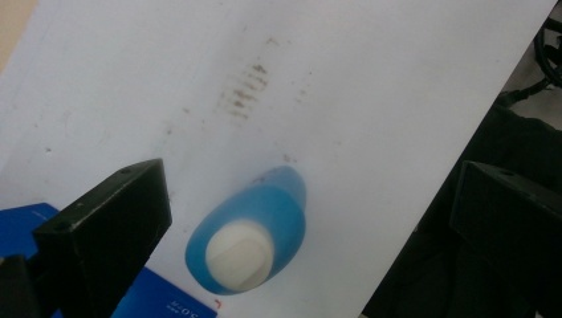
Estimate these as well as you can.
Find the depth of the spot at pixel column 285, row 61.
about 31.9 cm
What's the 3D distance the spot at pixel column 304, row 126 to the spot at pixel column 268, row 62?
about 8.1 cm
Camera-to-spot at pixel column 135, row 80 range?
about 32.9 cm
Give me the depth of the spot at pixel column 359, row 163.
about 32.0 cm
